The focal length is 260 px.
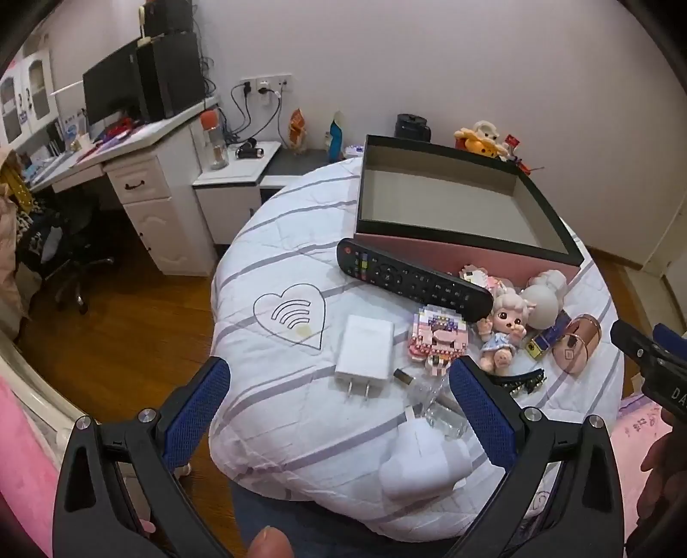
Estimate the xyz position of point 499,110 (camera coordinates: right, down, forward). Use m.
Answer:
(0.722, -0.764, 0.822)

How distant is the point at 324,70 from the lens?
0.904 meters

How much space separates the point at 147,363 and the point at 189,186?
0.790m

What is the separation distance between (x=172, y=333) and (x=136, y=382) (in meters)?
0.294

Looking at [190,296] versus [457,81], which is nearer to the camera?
[457,81]

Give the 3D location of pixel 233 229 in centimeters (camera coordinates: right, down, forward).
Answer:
(-46.3, -23.5, 111.2)

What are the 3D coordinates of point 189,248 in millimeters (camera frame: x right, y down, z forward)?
(-645, -146, 1024)

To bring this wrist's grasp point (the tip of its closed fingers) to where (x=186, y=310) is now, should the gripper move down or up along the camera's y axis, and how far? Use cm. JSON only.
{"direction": "down", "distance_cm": 9.9}

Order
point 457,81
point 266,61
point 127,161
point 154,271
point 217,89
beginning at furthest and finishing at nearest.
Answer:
point 154,271 > point 217,89 > point 266,61 > point 457,81 > point 127,161

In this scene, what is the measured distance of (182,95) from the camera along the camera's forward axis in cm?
83.3

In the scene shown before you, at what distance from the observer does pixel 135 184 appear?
0.821m

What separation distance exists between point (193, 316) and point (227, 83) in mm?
1187

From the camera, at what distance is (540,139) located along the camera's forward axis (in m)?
0.830

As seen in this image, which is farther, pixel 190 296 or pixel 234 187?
pixel 190 296

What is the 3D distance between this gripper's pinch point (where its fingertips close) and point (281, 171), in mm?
1092

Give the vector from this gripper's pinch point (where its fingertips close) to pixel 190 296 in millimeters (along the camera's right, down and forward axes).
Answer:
(-699, 35, 1002)

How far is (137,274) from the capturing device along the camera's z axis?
1.235 meters

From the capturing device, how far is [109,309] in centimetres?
106.6

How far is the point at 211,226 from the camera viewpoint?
1.106m

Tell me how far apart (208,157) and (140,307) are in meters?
0.832

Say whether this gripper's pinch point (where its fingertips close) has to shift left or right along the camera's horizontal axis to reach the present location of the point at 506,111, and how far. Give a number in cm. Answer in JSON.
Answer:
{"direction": "right", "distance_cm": 75.5}

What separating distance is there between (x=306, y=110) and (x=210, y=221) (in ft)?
2.242

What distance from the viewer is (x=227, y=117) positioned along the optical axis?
112.2cm

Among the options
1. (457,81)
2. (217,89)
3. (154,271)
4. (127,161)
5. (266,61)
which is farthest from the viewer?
(154,271)

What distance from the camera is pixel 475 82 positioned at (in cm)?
78.0

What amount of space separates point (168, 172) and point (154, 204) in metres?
0.170

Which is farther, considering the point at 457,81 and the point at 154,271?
the point at 154,271
